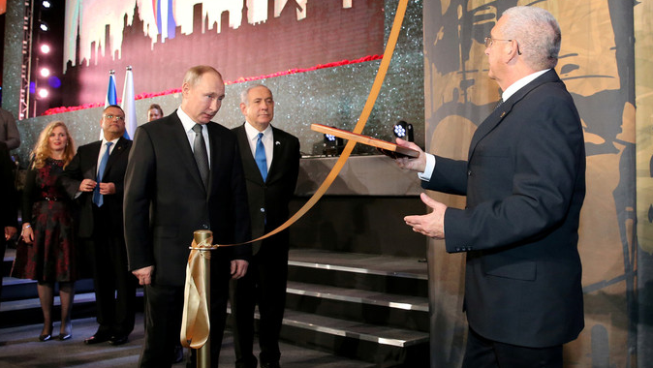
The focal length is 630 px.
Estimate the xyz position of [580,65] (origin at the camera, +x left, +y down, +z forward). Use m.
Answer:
(-1.09, -0.51, 2.63)

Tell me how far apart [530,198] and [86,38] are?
1059 centimetres

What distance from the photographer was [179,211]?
8.99ft

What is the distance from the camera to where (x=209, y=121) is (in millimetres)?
2901

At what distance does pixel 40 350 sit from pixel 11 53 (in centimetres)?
833

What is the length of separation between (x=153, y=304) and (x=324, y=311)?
2511 millimetres

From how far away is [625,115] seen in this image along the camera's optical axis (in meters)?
2.51

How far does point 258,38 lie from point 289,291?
366 cm

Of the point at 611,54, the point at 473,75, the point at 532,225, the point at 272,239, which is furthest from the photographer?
the point at 272,239

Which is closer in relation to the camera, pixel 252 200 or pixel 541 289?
pixel 541 289

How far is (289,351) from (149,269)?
226 cm

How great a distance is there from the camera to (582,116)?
2624 mm

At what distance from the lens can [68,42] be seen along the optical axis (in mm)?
11299

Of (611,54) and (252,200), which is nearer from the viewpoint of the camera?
(611,54)

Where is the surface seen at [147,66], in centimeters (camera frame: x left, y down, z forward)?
(256, -169, 951)

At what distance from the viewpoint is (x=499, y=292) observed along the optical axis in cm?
168

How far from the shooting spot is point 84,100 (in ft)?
35.8

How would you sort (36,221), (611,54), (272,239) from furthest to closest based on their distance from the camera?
(36,221) > (272,239) > (611,54)

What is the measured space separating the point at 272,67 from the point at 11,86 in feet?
20.9

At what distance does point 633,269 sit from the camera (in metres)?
2.49

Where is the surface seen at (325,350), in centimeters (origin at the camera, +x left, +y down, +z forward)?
(1, 123, 467)

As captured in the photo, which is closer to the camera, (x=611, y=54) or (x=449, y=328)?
(x=611, y=54)

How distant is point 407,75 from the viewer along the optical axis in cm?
586
